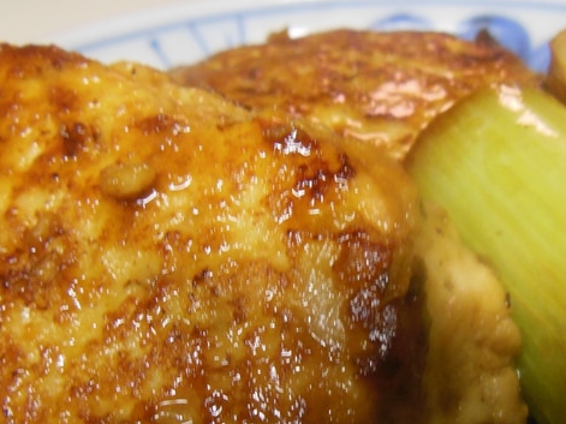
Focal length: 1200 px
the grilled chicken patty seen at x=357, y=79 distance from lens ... 8.2 inches
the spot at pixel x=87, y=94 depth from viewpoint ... 6.6 inches
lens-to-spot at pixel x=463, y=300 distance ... 6.2 inches
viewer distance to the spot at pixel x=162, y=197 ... 6.2 inches
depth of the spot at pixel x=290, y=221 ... 6.0 inches
